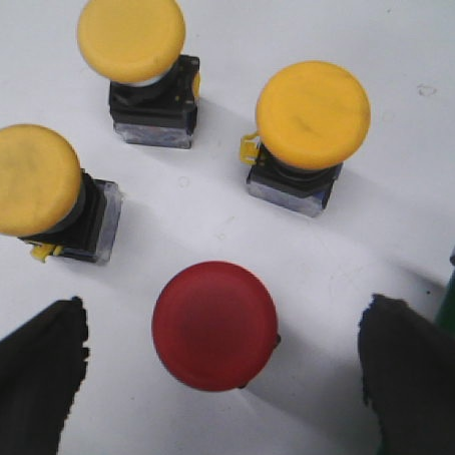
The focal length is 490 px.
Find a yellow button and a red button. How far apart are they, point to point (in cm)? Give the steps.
Yellow button: at (22, 175), depth ~ 16.2 cm
Red button: at (214, 315), depth ~ 14.8 cm
Gap across the image ~ 7.6 cm
Depth gap = 16.2 - 14.8 = 1.4 cm
Total distance = sqrt(gap across the image**2 + depth gap**2) = sqrt(7.6**2 + 1.4**2) = 7.7 cm
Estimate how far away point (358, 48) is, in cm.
25.4
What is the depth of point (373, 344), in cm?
12.0
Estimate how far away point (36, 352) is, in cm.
9.7
